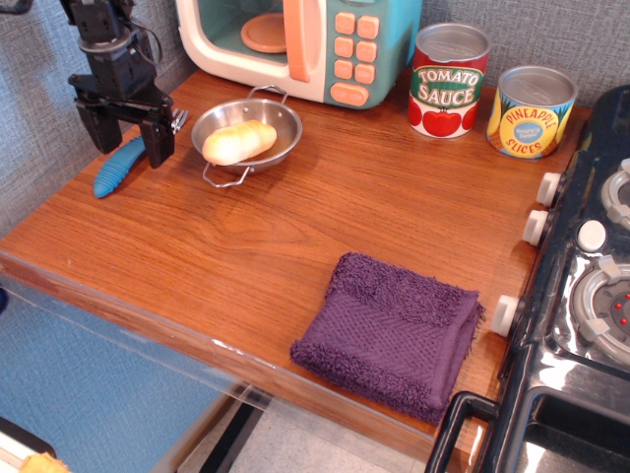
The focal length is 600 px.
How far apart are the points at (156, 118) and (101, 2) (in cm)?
9.5
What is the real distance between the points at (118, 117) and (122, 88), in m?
0.040
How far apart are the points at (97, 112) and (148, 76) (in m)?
0.057
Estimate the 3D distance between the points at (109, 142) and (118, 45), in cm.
11.3
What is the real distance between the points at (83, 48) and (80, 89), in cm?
6.8
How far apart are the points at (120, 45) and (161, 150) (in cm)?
9.7
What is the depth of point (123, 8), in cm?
44.5
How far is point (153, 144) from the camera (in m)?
0.501
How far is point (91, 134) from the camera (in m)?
0.529
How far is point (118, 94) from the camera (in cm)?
48.3
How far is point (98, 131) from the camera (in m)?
0.527
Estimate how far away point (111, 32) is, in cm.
45.1
